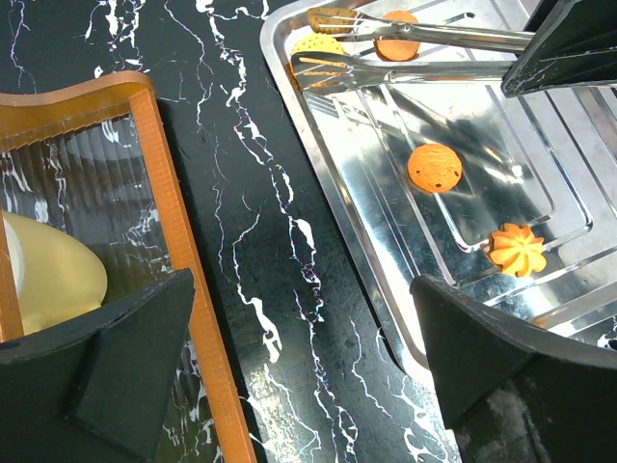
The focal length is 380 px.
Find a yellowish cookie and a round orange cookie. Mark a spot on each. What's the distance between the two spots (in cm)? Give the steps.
Yellowish cookie: pixel (318, 45), depth ≈ 32.0 cm
Round orange cookie: pixel (397, 48), depth ≈ 33.1 cm
Offset in the image plane ≈ 7.0 cm
Depth offset = 33.1 - 32.0 = 1.1 cm
Total distance = √(offset in the image plane² + depth offset²) = √(7.0² + 1.1²) = 7.1 cm
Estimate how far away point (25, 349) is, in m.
0.068
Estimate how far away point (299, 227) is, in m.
0.310
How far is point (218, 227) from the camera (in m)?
0.312
